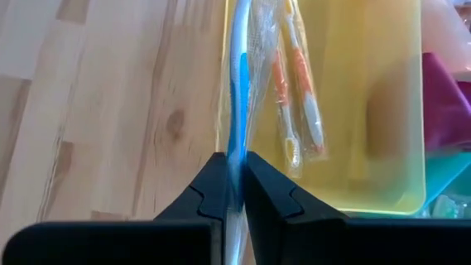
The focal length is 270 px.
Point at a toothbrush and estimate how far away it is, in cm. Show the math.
Pixel: (291, 141)
Edges: (278, 50), (296, 177)
Size in the image = sqrt((296 - 278)^2 + (177 - 50)^2) = 128 px
Actual size ≈ 13.7 cm
Depth = focal length * actual size / size in the image = 270 * 13.7 / 128 = 28.9 cm
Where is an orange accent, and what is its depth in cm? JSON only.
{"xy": [281, 82], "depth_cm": 29.2}
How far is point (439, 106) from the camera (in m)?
0.259
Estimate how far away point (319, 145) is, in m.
0.289
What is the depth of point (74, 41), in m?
0.287
